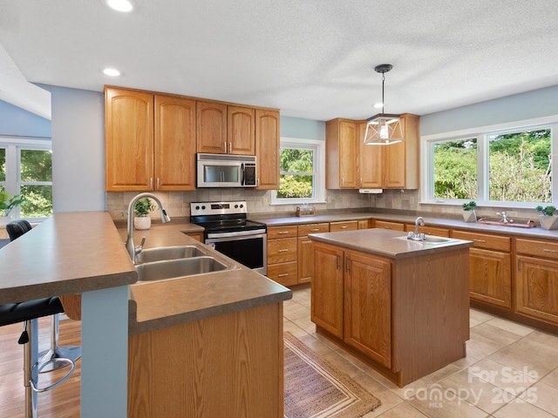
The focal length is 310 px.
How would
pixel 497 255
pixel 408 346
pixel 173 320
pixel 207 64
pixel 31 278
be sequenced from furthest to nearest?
pixel 497 255
pixel 207 64
pixel 408 346
pixel 173 320
pixel 31 278

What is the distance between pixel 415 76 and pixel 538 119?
5.33ft

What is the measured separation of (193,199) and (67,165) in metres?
1.37

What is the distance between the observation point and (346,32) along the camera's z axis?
2137 millimetres

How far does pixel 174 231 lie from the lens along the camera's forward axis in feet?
10.1

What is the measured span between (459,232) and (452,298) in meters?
1.46

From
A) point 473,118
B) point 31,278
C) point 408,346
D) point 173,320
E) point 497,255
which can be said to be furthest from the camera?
point 473,118

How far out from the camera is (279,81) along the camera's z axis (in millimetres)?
3115

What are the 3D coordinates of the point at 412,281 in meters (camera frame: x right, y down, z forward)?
(0.90, 0.49, 2.11)

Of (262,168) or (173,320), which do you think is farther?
(262,168)

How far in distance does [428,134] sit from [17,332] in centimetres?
533

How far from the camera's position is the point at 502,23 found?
205 cm

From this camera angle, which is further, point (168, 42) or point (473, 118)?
point (473, 118)

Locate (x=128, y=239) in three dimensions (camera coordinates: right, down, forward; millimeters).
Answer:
(-798, 164, 1663)

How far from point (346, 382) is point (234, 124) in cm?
301

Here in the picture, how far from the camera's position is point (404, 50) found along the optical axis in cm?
242

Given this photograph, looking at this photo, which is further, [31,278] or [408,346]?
[408,346]

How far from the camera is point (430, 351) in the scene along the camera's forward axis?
220 cm

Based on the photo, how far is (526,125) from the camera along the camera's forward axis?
11.6ft

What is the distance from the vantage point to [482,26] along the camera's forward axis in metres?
2.08

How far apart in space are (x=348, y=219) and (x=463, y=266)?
209cm

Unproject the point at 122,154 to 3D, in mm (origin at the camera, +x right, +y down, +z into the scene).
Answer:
(-1630, -567, 3264)

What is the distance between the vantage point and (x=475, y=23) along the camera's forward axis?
2053mm
